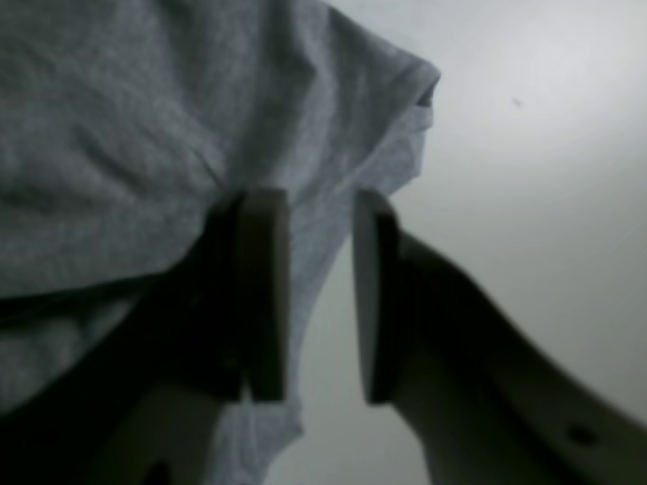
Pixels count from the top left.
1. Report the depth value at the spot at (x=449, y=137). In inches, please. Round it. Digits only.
10
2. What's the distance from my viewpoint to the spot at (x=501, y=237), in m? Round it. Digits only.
0.28
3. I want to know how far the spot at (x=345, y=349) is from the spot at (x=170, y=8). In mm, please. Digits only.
172
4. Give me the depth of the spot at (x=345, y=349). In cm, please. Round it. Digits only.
24
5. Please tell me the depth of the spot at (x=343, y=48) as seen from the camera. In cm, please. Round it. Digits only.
24
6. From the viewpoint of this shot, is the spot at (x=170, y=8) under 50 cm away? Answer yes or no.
Yes.
